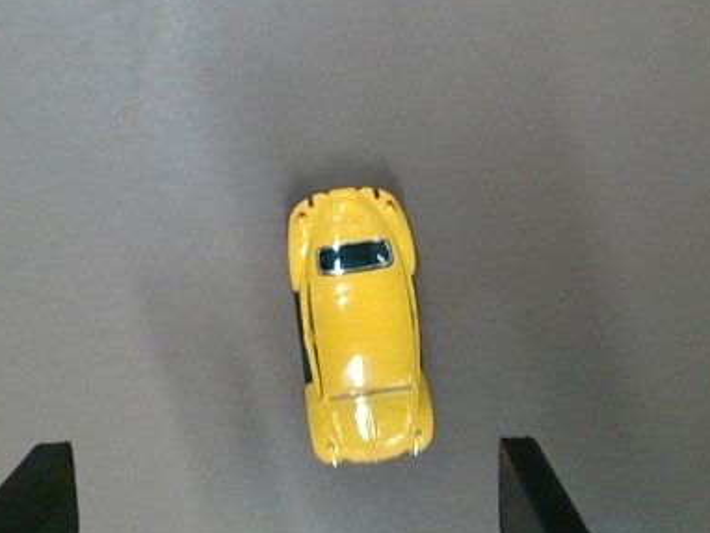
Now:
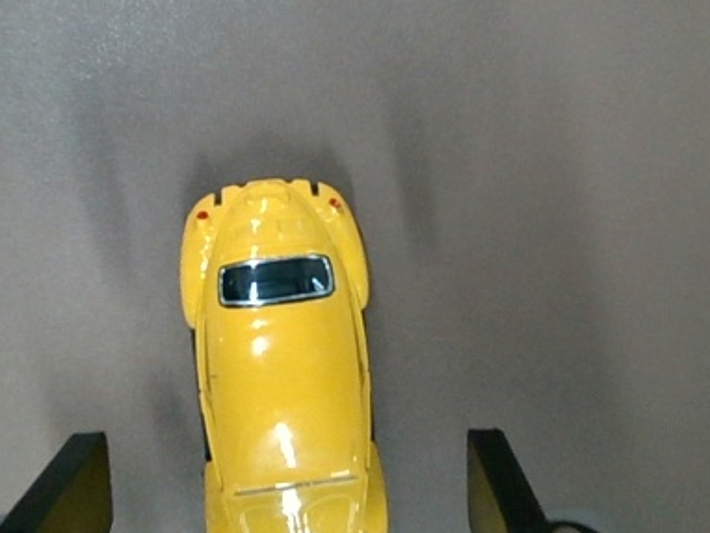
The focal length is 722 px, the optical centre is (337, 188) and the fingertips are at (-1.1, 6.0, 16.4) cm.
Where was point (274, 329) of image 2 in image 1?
[351, 289]
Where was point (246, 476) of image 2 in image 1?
[336, 388]
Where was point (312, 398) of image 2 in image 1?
[379, 336]
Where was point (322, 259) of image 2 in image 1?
[383, 241]
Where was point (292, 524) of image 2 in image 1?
[367, 424]
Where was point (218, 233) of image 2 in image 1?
[313, 226]
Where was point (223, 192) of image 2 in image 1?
[314, 197]
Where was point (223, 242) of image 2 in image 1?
[317, 232]
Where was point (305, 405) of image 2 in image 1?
[374, 341]
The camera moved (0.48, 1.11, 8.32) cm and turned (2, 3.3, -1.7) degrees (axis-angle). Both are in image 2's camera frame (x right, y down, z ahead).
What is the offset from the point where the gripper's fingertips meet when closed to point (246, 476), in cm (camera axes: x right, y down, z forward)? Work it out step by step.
Match in image 1: (336, 388)
Lens distortion: small
With the camera's turn undone = (336, 388) rotated by (-2, -3.3, 1.7) degrees = (288, 415)
Shift in y = 415 - 476 = -61 px
Pixels from centre = 415 - 188 = 227 px
Depth = (focal length × move down - pixels from centre × move ahead) / shift = (722 × 1.11 - 227 × 8.32) / (-61) = (801.42 - 1888.64) / (-61) = -1087.22 / (-61) = 17.8 cm
Right of the camera = (x - centre x) × depth / focal length = (246 - 337) × 17.8 / 722 = -2.2 cm
Down from the camera = (y - centre y) × depth / focal length = (476 - 188) × 17.8 / 722 = 7.1 cm
Offset = (right, down, depth) - fingertips = (-2.2, 7.1, 17.8) - (-1.1, 6.0, 16.4) = (-1.1, 1.1, 1.4) cm
Would closing now pinch that exact spot? maybe
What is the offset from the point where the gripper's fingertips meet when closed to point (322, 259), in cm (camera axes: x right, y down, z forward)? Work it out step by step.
Match in image 1: (383, 241)
Lens distortion: small, but the parallax is too slight for a reliable depth
Depth by eye ≈ 17.7 cm
Right of the camera = (x - centre x) × depth / focal length = (322 - 337) × 17.7 / 722 = -0.4 cm
Down from the camera = (y - centre y) × depth / focal length = (259 - 188) × 17.7 / 722 = 1.7 cm
Offset = (right, down, depth) - fingertips = (-0.4, 1.7, 17.7) - (-1.1, 6.0, 16.4) = (0.7, -4.3, 1.3) cm
Would closing now pinch that exact spot? no
